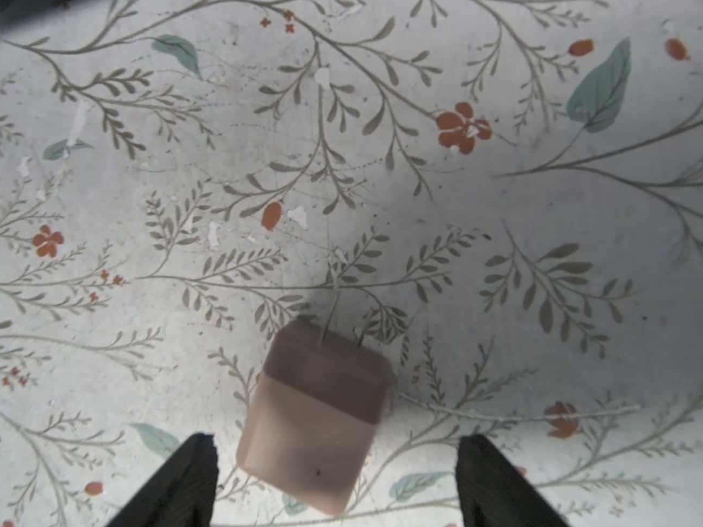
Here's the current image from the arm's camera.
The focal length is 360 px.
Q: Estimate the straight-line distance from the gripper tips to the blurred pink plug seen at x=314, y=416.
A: About 0.021 m.
